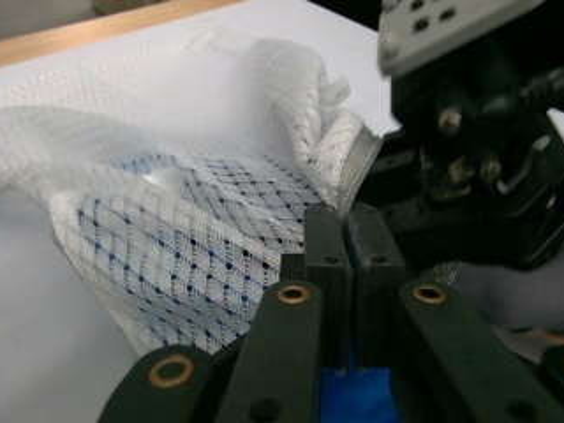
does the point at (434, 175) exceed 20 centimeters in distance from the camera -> no
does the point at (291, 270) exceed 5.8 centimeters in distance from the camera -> yes
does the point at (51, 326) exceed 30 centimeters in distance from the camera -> no
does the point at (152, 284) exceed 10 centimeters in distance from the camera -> yes
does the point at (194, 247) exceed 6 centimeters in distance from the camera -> yes
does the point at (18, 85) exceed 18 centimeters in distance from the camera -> yes
